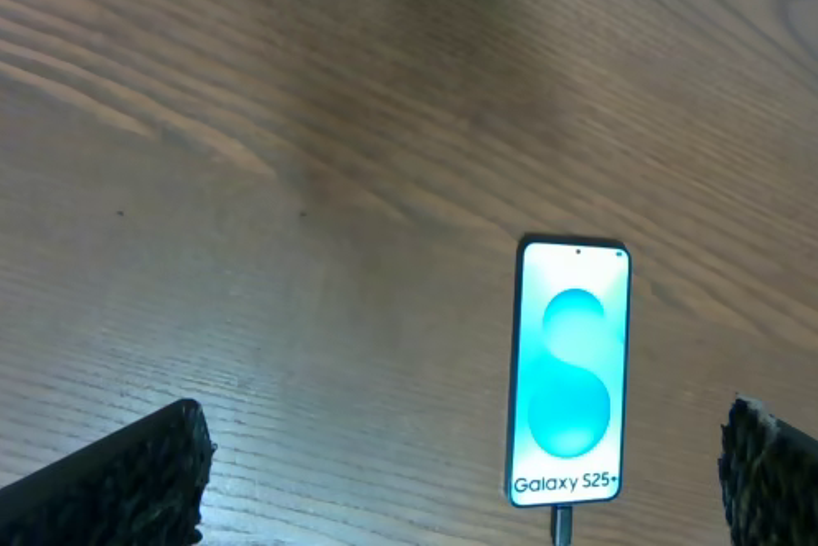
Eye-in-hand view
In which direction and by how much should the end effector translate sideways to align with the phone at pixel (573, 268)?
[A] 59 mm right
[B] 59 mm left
[A]
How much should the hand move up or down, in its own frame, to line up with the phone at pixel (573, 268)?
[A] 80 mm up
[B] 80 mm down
[B]
